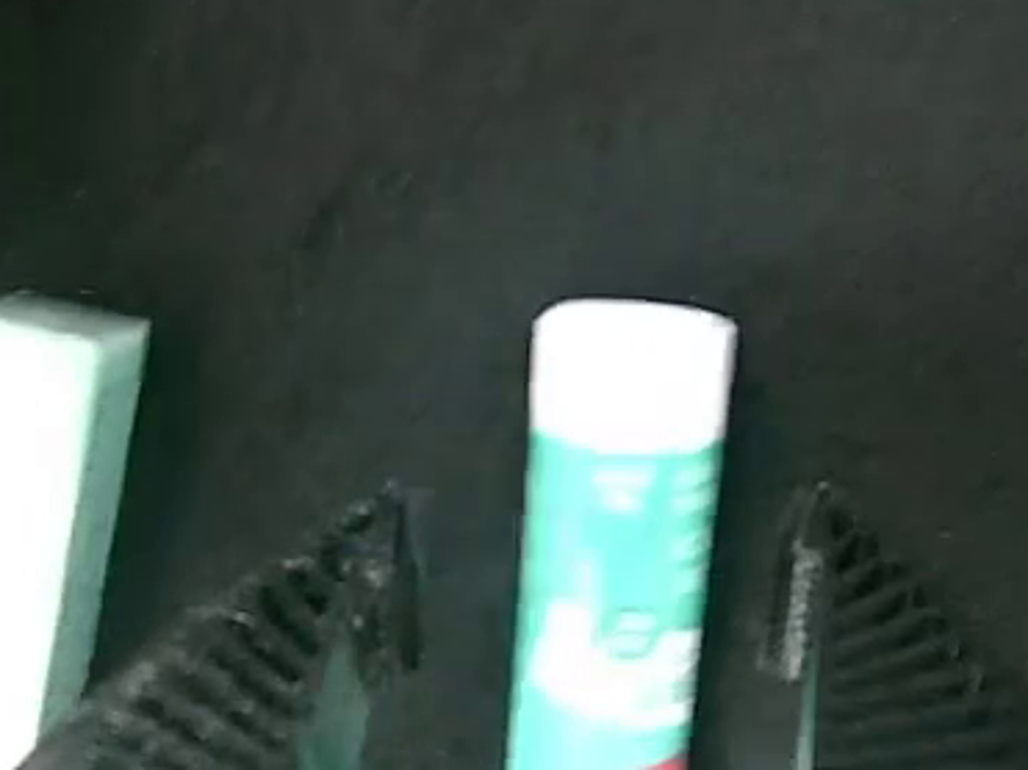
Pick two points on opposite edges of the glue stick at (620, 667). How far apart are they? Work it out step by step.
Real span ≈ 2.0 cm
Opposite edges: (513, 656), (697, 676)
Span in the image = √((697 - 513)² + (676 - 656)²) = 185 px
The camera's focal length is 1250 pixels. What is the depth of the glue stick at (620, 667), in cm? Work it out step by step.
Distance from the camera = focal length · real span / span in the image = 1250 · 2.0 / 185 = 13.5 cm
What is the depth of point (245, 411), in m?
0.148
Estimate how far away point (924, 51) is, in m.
0.135
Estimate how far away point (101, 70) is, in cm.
14.1
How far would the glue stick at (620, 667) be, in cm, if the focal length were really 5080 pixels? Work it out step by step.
Distance from the camera = focal length · real span / span in the image = 5080 · 2.0 / 185 = 54.9 cm
